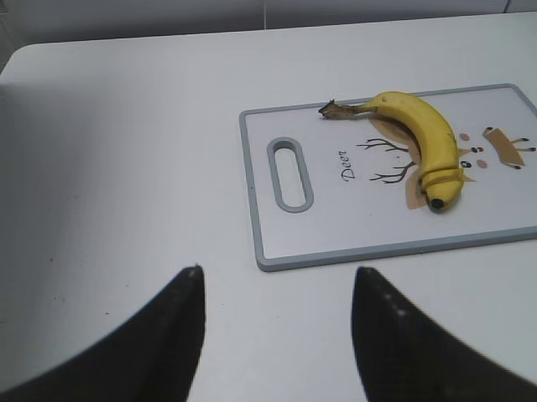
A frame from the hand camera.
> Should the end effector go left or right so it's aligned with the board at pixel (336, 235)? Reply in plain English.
To center on the board at pixel (336, 235), the arm must translate right.
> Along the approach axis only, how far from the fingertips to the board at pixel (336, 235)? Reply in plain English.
The along-axis distance from the fingertips to the board at pixel (336, 235) works out to 259 mm.
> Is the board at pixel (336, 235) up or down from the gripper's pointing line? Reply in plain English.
For pointing at the board at pixel (336, 235), the required vertical shift in the gripper's frame is down.
